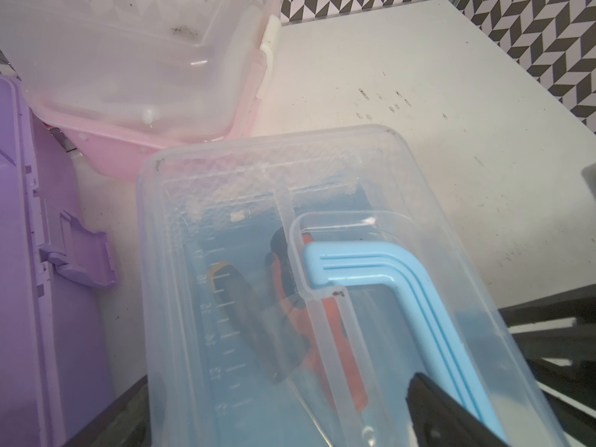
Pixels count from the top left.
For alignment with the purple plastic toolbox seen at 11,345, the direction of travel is left.
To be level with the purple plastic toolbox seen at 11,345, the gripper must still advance 70 mm.
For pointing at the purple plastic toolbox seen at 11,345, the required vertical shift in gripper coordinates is down.
